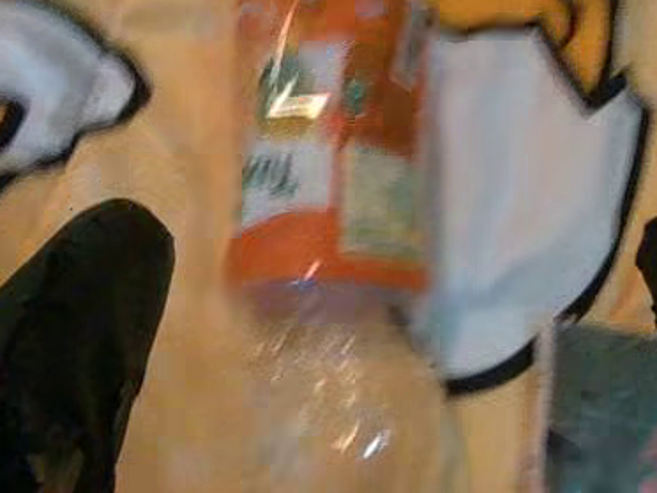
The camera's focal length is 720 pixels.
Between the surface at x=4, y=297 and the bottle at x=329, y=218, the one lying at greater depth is the bottle at x=329, y=218.
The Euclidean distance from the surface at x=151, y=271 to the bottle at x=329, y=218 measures 9.3 centimetres.
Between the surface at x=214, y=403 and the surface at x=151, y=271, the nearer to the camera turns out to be the surface at x=151, y=271.
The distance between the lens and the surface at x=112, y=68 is 21.6 centimetres.
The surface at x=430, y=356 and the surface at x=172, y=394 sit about 6.9 centimetres from each other.
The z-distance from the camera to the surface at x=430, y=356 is 19.9 centimetres.
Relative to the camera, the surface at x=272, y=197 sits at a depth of 18.8 centimetres.
